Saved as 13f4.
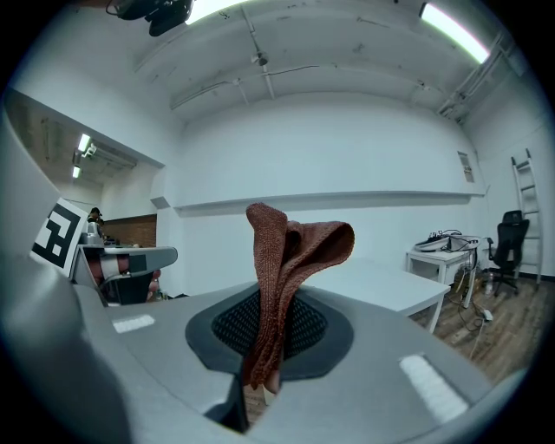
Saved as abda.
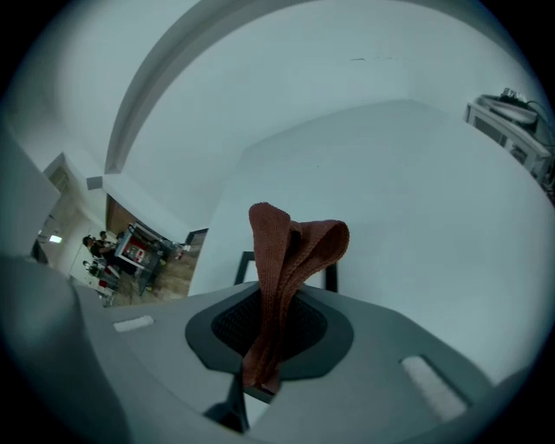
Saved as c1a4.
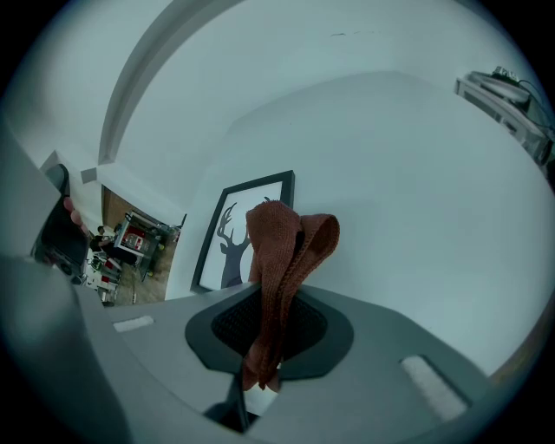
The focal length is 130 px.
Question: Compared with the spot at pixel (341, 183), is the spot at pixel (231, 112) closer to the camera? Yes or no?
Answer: no

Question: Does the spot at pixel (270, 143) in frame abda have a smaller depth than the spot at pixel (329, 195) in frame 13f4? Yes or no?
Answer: yes

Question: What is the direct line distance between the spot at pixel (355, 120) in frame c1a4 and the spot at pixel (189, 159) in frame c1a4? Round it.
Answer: 1.2 metres

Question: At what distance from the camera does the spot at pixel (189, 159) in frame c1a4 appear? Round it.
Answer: 0.9 metres

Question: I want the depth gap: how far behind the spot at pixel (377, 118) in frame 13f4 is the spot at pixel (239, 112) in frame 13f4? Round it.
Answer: 0.4 metres

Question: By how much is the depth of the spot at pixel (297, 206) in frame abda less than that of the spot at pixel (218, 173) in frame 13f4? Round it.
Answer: 1.2 metres

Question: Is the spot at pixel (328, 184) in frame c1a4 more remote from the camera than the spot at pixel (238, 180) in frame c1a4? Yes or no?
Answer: no

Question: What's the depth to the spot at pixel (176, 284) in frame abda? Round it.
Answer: 1.3 metres

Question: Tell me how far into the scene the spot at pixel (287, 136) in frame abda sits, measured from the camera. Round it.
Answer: 0.5 metres

